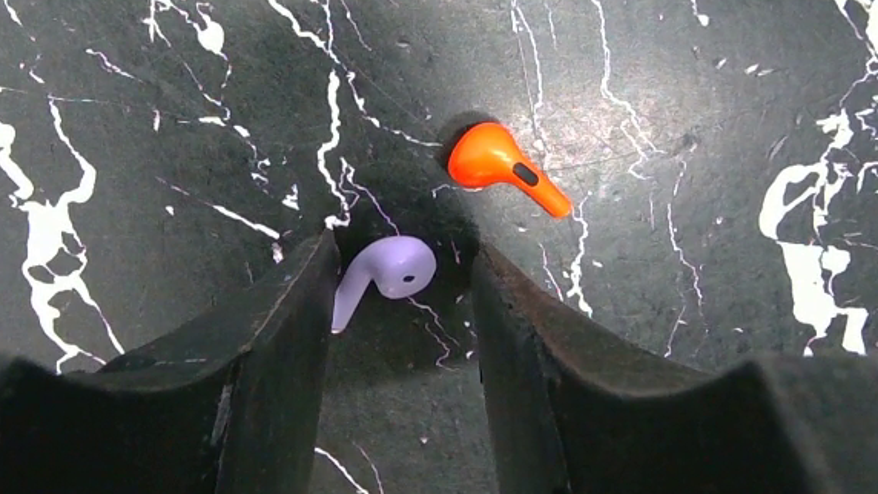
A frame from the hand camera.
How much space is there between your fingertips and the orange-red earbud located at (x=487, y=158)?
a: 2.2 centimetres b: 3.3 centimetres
b
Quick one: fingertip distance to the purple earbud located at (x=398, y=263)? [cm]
0.5 centimetres
